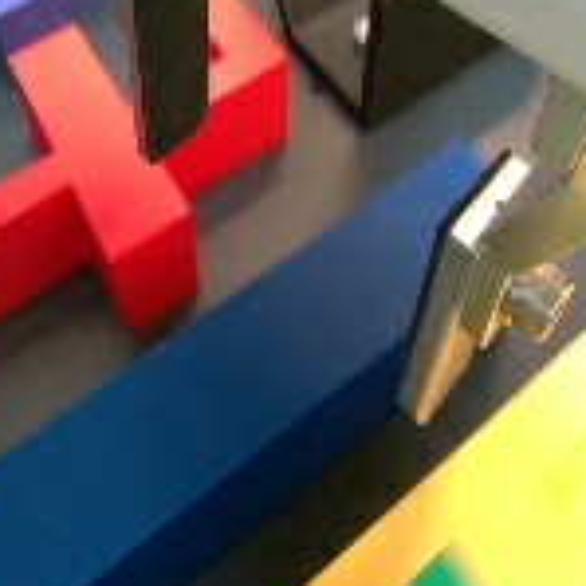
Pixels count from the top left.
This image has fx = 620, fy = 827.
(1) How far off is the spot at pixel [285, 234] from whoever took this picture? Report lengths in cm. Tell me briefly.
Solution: It's roughly 24.2 cm from the lens.
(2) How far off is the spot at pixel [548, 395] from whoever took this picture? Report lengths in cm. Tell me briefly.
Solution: It's roughly 14.8 cm from the lens.
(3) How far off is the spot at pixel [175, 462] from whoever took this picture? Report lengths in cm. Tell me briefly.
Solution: It's roughly 15.4 cm from the lens.
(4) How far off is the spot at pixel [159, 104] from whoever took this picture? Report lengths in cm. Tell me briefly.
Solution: It's roughly 15.3 cm from the lens.
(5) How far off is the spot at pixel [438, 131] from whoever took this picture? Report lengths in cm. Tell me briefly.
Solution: It's roughly 27.3 cm from the lens.
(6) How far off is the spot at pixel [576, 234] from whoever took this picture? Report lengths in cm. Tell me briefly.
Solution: It's roughly 9.5 cm from the lens.
